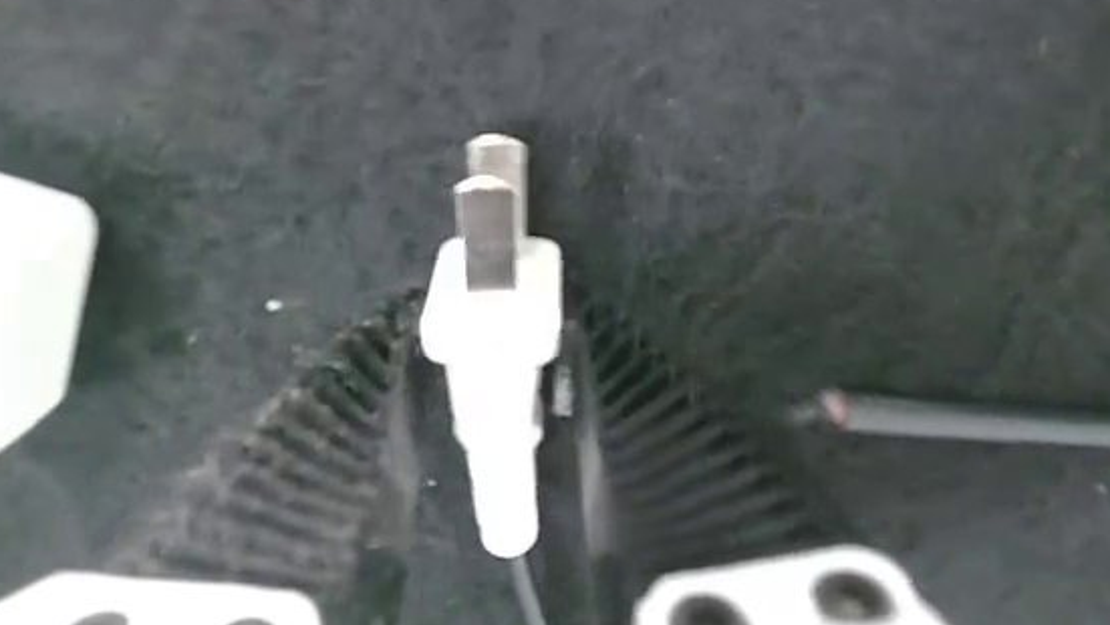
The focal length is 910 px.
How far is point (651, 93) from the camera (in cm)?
10.7
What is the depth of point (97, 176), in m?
0.112
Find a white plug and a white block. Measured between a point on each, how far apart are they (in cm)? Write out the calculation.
White plug: pixel (494, 305), depth ~ 10.7 cm
White block: pixel (11, 244), depth ~ 10.2 cm
Gap in the image plane ~ 5.4 cm
Depth gap = 10.7 - 10.2 = 0.5 cm
Total distance = sqrt(gap in the image plane**2 + depth gap**2) = sqrt(5.4**2 + 0.5**2) = 5.4 cm
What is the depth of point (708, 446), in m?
0.095
